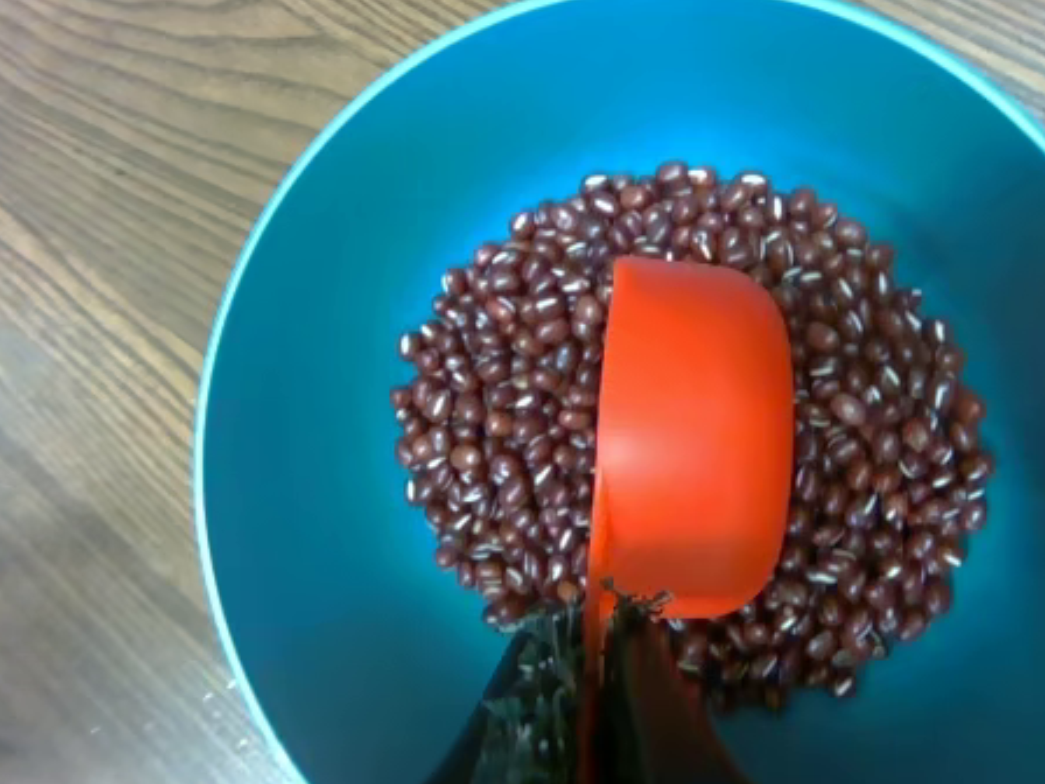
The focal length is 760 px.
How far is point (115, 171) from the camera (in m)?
0.279
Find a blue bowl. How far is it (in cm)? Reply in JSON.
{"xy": [735, 75], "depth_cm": 14.4}
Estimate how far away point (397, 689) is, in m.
0.160
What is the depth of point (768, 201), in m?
0.167
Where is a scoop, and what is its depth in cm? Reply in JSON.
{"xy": [698, 390], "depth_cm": 11.0}
